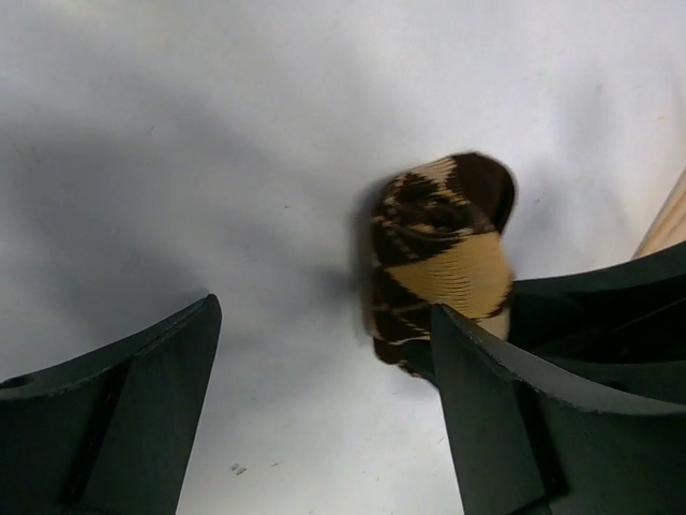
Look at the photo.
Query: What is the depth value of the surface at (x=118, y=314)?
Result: 5.4 in
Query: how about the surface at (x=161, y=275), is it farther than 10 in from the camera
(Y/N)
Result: N
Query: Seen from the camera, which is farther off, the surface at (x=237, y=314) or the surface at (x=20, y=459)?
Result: the surface at (x=237, y=314)
